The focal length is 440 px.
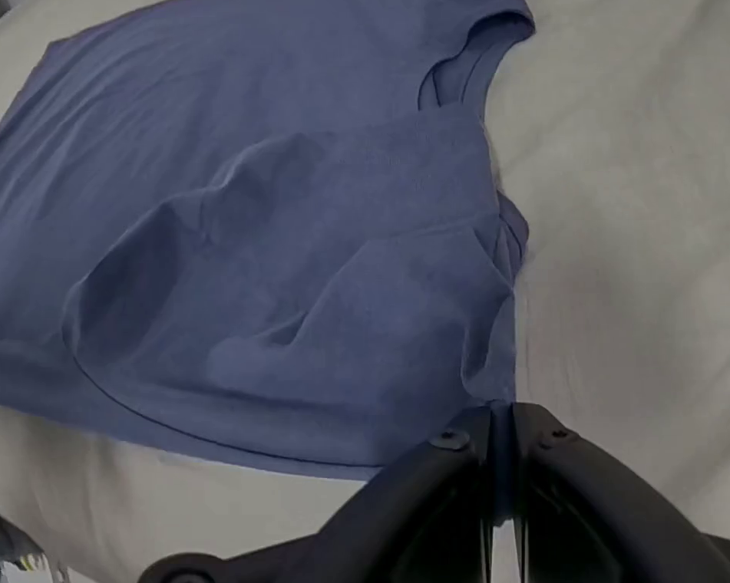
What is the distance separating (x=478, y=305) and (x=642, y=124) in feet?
0.481

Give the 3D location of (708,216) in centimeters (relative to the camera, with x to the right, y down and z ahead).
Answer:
(16.6, -3.3, 16.4)

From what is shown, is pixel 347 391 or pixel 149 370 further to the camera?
pixel 149 370

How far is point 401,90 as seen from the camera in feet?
0.827

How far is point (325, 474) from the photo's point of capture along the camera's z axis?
0.178 metres

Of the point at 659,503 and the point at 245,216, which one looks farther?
the point at 245,216

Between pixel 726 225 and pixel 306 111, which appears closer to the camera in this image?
pixel 726 225

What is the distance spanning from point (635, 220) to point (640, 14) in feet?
0.647

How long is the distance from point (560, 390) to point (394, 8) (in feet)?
0.978

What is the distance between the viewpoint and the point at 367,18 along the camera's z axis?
296mm

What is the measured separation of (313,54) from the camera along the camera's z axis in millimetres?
294

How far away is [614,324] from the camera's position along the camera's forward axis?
16.3 centimetres

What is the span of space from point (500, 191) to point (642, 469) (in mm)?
147

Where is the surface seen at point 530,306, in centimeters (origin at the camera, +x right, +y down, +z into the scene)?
(7.1, 0.8, 18.0)

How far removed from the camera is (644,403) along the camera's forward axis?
0.481 feet

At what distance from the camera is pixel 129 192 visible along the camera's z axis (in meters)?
0.284

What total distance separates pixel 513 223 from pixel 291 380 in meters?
0.126

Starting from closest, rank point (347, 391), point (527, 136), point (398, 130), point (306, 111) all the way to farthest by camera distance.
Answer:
point (347, 391) < point (527, 136) < point (398, 130) < point (306, 111)

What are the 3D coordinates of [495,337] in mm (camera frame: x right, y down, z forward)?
(52, 20, 173)

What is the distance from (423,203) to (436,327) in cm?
6.7

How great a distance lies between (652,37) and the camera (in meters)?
0.220

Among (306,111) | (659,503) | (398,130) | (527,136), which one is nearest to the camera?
(659,503)

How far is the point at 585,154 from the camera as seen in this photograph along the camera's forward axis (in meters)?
0.200
